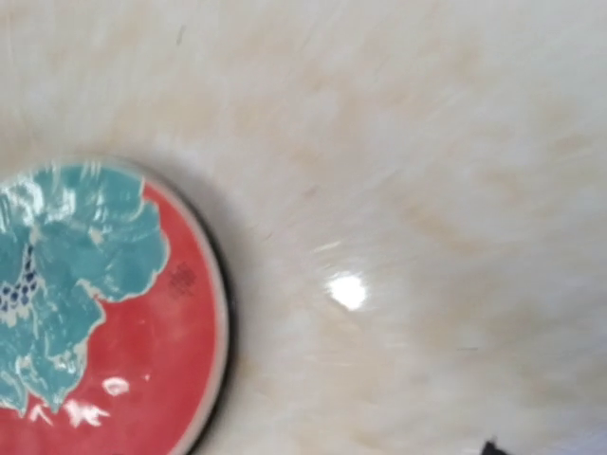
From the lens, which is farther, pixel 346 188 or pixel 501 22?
pixel 501 22

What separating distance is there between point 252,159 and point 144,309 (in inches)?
4.75

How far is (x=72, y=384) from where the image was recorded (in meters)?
0.267

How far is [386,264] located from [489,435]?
120mm

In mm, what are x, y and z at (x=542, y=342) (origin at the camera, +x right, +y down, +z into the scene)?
(148, 70, 271)

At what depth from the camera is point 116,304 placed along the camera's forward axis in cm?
27.8

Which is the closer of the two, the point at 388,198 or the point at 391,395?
the point at 391,395

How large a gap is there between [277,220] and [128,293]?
10.3cm

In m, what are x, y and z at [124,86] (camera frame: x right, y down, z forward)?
(-0.133, -0.108, 0.350)

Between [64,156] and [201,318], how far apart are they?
0.577 feet

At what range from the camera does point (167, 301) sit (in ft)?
0.891

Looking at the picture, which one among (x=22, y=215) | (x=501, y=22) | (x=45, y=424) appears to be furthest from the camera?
(x=501, y=22)

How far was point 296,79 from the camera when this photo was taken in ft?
1.108

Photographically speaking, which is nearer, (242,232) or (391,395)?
(391,395)

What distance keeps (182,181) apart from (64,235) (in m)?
0.086

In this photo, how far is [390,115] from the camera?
0.323 m

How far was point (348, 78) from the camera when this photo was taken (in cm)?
33.4

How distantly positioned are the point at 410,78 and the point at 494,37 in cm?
7.8

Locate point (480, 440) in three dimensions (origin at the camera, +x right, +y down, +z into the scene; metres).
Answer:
(0.106, 0.124, 0.258)

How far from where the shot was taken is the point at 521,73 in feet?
1.065

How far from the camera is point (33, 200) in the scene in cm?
29.8

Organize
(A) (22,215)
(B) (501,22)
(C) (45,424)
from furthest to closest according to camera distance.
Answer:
(B) (501,22) > (A) (22,215) > (C) (45,424)

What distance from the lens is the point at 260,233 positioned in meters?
0.307
